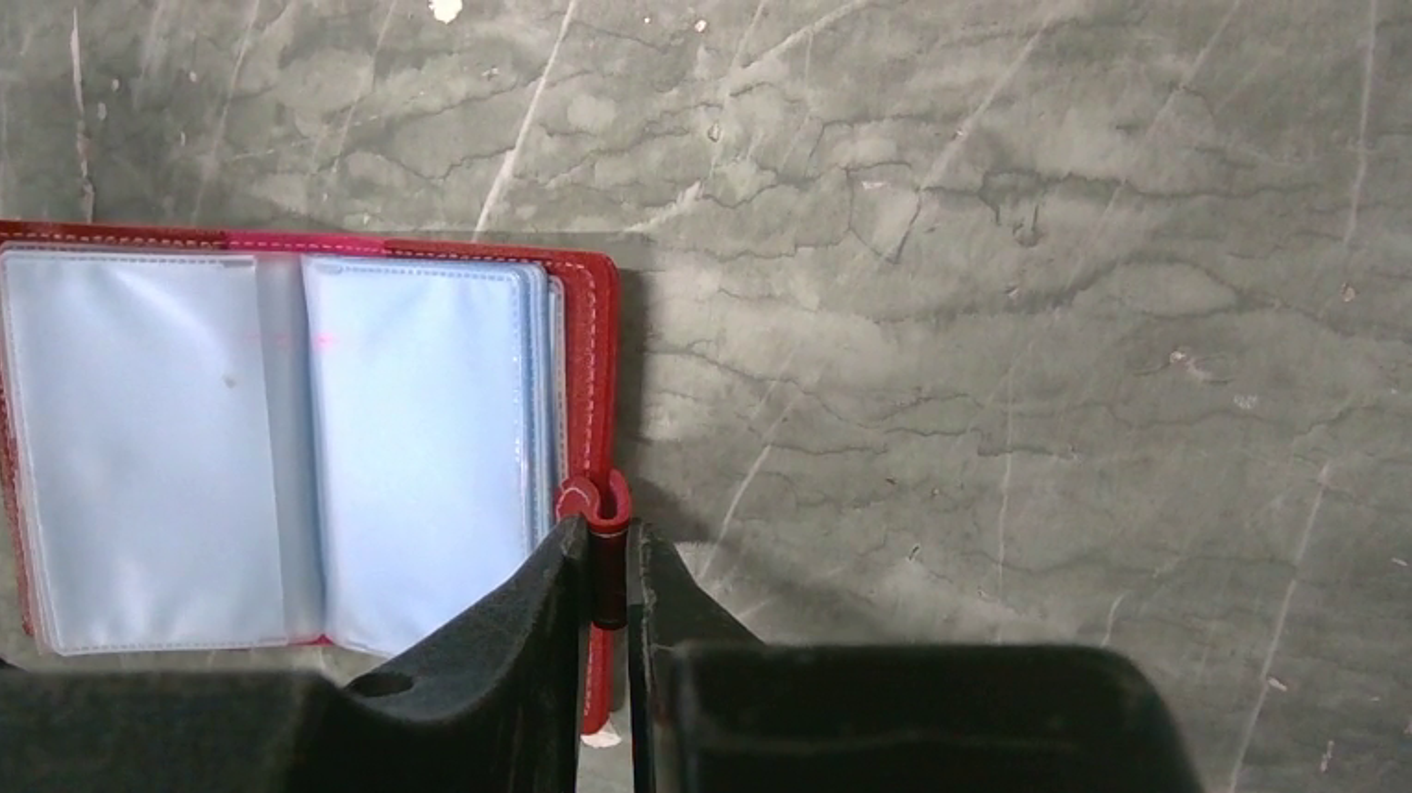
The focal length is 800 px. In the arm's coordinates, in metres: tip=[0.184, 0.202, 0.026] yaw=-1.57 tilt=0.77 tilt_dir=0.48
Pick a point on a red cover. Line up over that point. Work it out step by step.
Red cover: at (592, 494)
Going straight down, the gripper lands at: (654, 512)
Gap right in the picture ≈ -0.007 m
Gap up in the picture ≈ 0.006 m
Picture right, in the arm's axes = (cos(yaw), sin(yaw)) = (cos(-1.57), sin(-1.57)) = (0.001, -1.000)
Picture up, in the arm's axes = (-sin(yaw), cos(yaw)) = (1.000, 0.001)
Move = gap right * picture right + gap up * picture up = -0.007 * (0.001, -1.000) + 0.006 * (1.000, 0.001) = (0.006, 0.007) m
New position = tip + move = (0.184, 0.202) + (0.006, 0.007) = (0.190, 0.209) m
Distance to move = sqrt(0.006^2 + 0.007^2) = 0.009 m
Lined up before the move (within 0.02 m)? 0.009 < 0.02, so yes
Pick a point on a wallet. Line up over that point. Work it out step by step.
Wallet: at (298, 405)
Going straight down, the gripper lands at: (654, 512)
Gap right in the picture ≈ -0.076 m
Gap up in the picture ≈ 0.021 m
Picture right, in the arm's axes = (cos(yaw), sin(yaw)) = (cos(-1.57), sin(-1.57)) = (0.001, -1.000)
Picture up, in the arm's axes = (-sin(yaw), cos(yaw)) = (1.000, 0.001)
Move = gap right * picture right + gap up * picture up = -0.076 * (0.001, -1.000) + 0.021 * (1.000, 0.001) = (0.021, 0.076) m
New position = tip + move = (0.184, 0.202) + (0.021, 0.076) = (0.205, 0.278) m
Distance to move = sqrt(0.021^2 + 0.076^2) = 0.079 m
Lined up before the move (within 0.02 m)? 0.079 >= 0.02, so no
